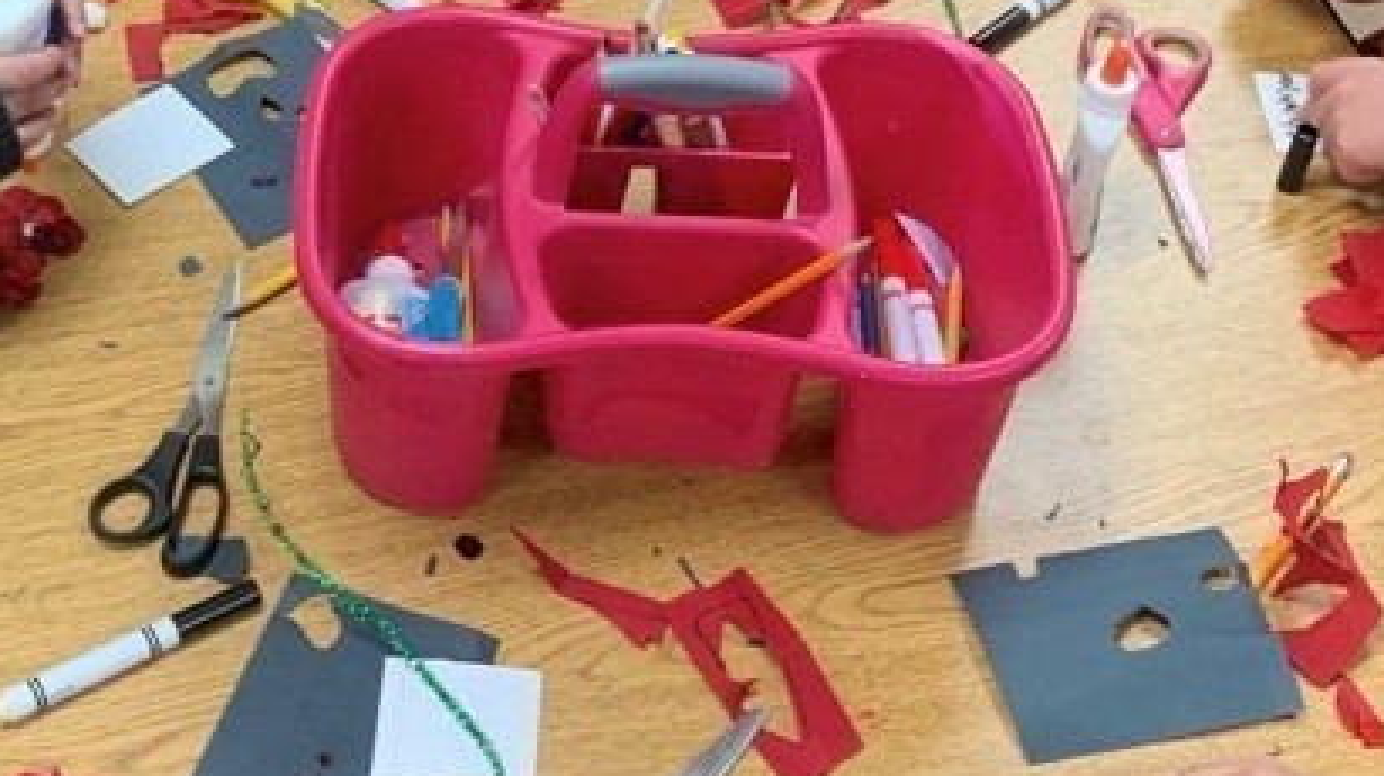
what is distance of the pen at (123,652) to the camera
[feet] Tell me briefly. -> I'd say 5.7 feet.
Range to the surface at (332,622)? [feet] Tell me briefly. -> Around 5.8 feet.
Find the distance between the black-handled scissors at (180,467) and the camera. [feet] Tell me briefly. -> Its depth is about 5.9 feet.
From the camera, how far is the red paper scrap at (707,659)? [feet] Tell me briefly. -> About 5.7 feet.
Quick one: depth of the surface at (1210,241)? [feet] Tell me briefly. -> The depth is 6.4 feet.
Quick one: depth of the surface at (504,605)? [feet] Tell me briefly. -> It's 5.8 feet away.
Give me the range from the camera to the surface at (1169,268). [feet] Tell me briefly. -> It's roughly 6.3 feet from the lens.
